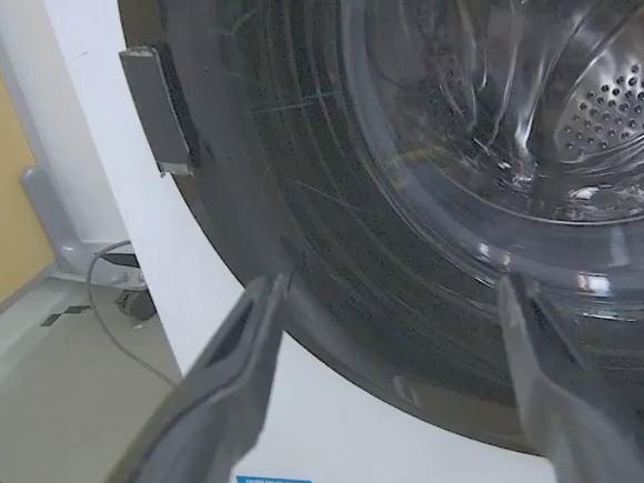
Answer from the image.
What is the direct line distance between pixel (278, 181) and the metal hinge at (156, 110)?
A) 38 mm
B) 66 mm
B
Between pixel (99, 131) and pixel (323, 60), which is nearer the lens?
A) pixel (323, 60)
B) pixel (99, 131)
A
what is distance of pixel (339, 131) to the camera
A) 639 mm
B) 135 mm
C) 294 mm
C
